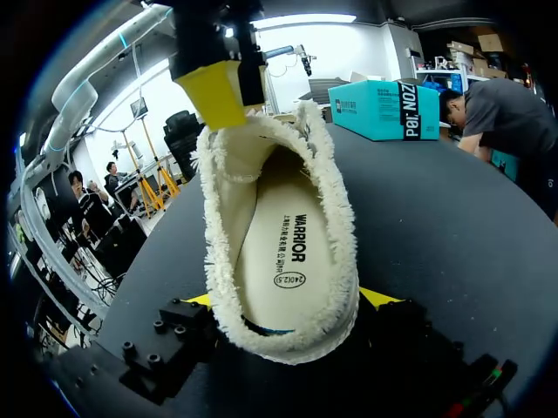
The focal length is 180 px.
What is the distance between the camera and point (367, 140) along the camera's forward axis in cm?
38.3

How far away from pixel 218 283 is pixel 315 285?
46mm

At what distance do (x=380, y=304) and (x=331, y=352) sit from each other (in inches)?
1.54

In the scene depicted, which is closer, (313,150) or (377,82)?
(313,150)

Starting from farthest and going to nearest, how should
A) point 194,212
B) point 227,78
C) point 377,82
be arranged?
1. point 377,82
2. point 194,212
3. point 227,78

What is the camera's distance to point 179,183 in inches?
116.26

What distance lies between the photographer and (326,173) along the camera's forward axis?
9.4 centimetres

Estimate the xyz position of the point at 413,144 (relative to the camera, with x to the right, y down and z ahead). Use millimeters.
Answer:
(292, -183, 334)

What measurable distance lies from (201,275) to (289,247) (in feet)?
0.322

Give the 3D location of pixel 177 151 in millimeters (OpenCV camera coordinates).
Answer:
(-1159, -723, 1522)

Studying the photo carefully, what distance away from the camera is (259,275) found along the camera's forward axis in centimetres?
9.4

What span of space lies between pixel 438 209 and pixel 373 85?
1.012 ft

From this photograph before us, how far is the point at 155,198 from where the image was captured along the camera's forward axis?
241.0cm

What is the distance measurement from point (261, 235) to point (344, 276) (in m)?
0.060

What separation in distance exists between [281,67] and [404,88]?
288.1 centimetres

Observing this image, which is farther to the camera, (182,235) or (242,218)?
(182,235)

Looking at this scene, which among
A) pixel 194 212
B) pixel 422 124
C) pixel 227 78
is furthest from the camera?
pixel 422 124

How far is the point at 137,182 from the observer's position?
87.52 inches

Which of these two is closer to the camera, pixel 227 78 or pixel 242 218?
pixel 227 78

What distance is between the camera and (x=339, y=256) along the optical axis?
8.1 cm

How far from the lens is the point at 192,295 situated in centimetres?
13.2

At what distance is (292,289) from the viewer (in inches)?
3.32

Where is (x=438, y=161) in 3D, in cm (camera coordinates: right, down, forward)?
(28.1, -11.3, 24.8)
